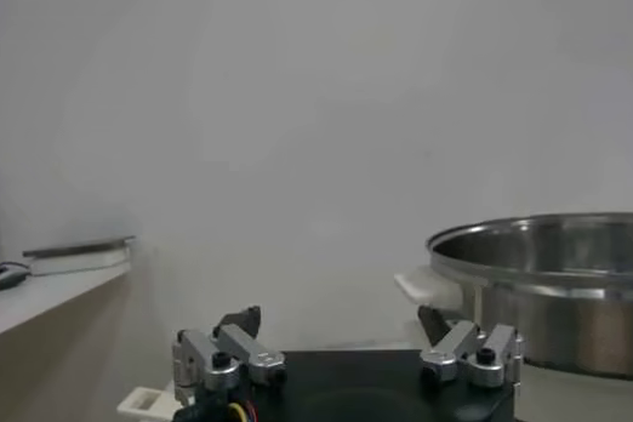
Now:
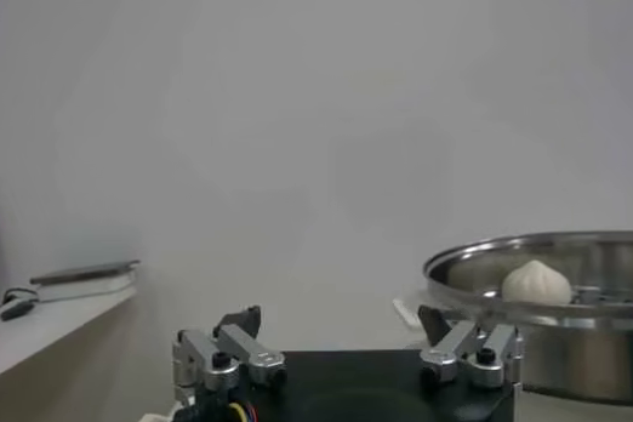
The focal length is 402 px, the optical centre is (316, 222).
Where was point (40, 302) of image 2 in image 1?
[32, 275]
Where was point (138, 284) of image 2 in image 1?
[134, 260]
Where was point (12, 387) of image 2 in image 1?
[5, 362]
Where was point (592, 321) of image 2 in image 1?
[601, 292]
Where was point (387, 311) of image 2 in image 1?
[386, 293]
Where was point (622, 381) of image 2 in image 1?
[632, 354]
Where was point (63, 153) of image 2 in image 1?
[58, 124]
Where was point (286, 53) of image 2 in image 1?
[289, 26]
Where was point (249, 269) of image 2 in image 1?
[246, 248]
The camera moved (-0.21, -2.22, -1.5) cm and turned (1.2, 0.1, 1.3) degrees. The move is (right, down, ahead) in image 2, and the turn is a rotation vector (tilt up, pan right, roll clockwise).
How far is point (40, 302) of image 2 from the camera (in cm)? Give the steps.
Same point in image 1: (32, 275)
Lens distortion: small
Corrected for the turn = (32, 275) rotated by (-1.2, -0.1, -1.3) degrees = (31, 290)
Parallax in y = 290 − 302 = -12 px
Pixels from centre = 290 − 222 = 68 px
Depth = (focal length × move down − pixels from centre × move ahead) / parallax = (402 × (-2.22) − 68 × (-1.5)) / (-12) = (-892.44 − (-102)) / (-12) = -790.44 / (-12) = 65.9 cm
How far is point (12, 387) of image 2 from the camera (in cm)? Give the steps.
Same point in image 1: (5, 362)
Lens distortion: small
Corrected for the turn = (5, 362) rotated by (-1.2, -0.1, -1.3) degrees = (5, 379)
Parallax in y = 379 − 387 = -8 px, too small to triangulate
Depth by eye ≈ 73.7 cm
